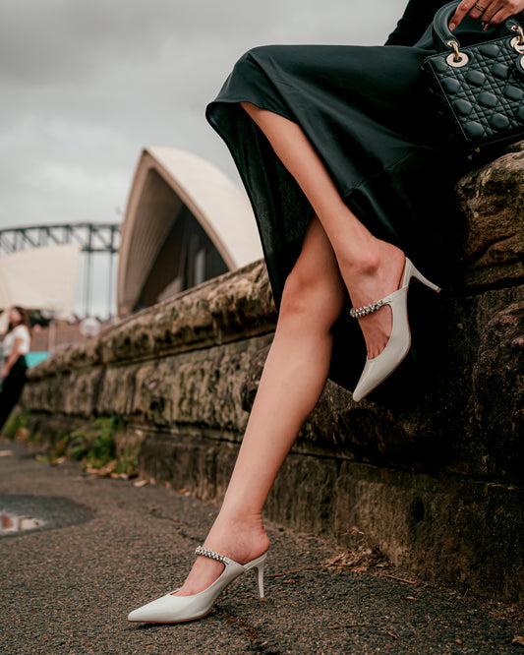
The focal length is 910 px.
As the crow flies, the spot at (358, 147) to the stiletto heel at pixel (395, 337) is 0.3 m.
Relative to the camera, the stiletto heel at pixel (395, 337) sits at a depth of 1.3 m.
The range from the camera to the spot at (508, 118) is 1.3 m.
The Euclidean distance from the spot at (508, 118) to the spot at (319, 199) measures 0.3 m.
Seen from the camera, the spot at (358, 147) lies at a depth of 1.4 m.
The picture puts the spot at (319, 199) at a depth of 1.4 m.
